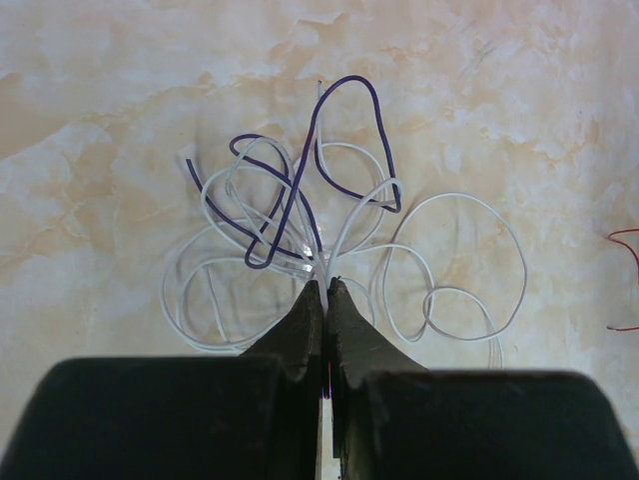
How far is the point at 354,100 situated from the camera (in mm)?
203

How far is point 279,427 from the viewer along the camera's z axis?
0.131 ft

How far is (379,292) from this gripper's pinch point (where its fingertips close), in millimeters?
70

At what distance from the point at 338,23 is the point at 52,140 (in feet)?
0.468

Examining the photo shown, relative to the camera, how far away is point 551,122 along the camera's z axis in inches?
10.40

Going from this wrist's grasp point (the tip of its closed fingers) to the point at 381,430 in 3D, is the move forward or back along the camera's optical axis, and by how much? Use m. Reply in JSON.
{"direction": "back", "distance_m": 0.118}

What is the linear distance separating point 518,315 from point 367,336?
7.97 inches

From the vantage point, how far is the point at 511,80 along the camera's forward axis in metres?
0.248

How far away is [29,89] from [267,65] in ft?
0.315

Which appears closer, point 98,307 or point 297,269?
point 98,307

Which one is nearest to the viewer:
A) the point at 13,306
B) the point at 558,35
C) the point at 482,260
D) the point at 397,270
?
the point at 13,306

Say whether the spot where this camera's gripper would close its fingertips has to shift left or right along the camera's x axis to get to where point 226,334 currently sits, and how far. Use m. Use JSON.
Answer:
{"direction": "left", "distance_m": 0.046}

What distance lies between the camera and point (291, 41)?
0.188m

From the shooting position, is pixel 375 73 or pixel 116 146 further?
pixel 375 73

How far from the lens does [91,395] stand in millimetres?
32

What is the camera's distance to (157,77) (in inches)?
6.47

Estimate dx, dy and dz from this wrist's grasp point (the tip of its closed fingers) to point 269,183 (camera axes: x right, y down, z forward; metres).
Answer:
(-0.027, -0.046, 0.036)

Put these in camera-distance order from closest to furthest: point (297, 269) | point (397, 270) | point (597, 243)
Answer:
point (297, 269), point (397, 270), point (597, 243)

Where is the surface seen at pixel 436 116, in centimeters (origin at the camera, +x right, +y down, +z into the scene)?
(6.5, -7.2, 22.5)

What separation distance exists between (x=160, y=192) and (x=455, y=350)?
18.6 cm

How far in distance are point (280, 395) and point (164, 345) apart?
147 millimetres

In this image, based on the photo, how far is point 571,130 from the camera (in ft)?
0.896

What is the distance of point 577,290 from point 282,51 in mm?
258

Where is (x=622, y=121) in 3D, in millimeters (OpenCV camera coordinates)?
(229, -92, 297)

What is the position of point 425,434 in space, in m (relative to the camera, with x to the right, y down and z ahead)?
(0.008, 0.015, 0.030)

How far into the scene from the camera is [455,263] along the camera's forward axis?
233 mm

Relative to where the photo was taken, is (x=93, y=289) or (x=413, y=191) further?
(x=413, y=191)
